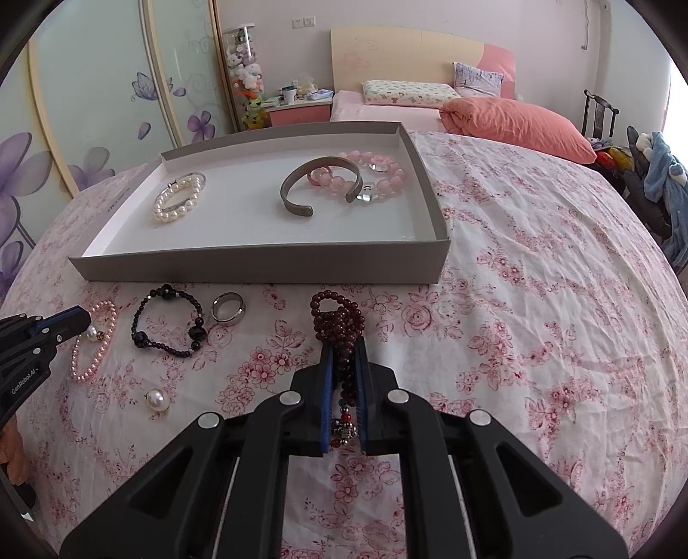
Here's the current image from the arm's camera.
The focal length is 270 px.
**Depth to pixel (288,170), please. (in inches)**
Roughly 10.0 inches.

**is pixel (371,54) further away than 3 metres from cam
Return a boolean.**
False

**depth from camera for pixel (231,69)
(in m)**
1.392 metres or so.

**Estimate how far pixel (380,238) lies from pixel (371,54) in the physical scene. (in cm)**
About 205.9 centimetres, straight-line.

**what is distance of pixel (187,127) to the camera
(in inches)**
About 50.2 inches.

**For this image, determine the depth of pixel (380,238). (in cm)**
Somewhere near 18.1 centimetres.

